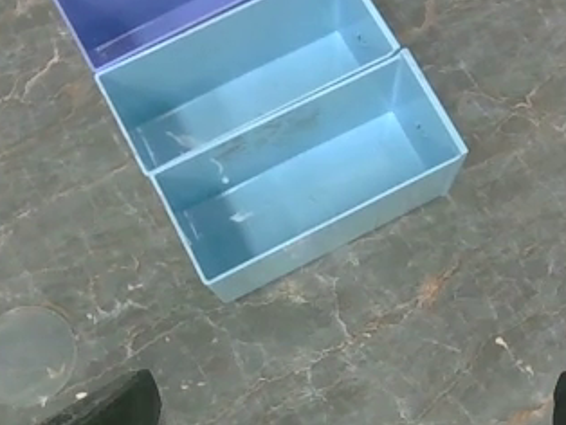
From where the picture was taken, the surface at x=451, y=272 is about 45.3 cm away.
The surface at x=193, y=35 sits 45.6 cm from the camera.
The image puts the surface at x=310, y=272 at a depth of 46.3 cm.
From the viewpoint of this photo, the surface at x=559, y=220 is 45.9 cm away.
The surface at x=4, y=240 is at a depth of 49.0 cm.
